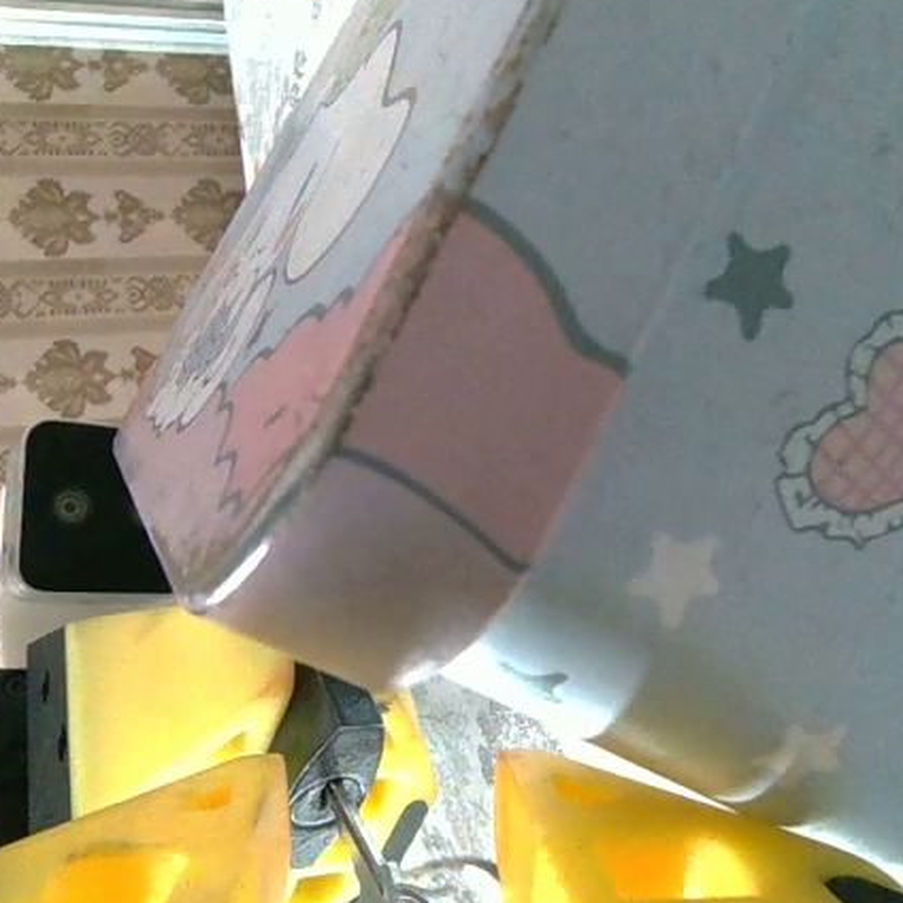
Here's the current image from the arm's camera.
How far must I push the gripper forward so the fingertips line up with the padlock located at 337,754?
19 mm
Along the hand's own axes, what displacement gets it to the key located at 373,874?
left by 3 mm, down by 43 mm and forward by 25 mm
